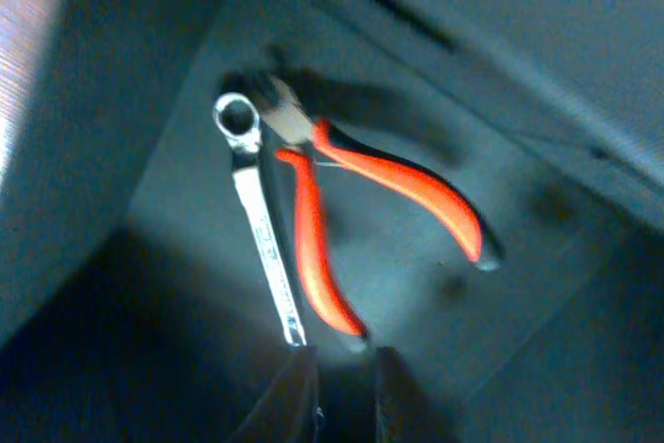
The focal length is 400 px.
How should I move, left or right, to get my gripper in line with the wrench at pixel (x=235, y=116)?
left
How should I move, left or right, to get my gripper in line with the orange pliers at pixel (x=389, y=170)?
right
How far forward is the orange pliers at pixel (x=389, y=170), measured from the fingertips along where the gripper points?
7.2 centimetres
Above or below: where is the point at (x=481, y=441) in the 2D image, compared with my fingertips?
below
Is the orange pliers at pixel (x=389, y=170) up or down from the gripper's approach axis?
up
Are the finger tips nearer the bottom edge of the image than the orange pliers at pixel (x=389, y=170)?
yes
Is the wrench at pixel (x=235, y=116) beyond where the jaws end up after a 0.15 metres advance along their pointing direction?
no
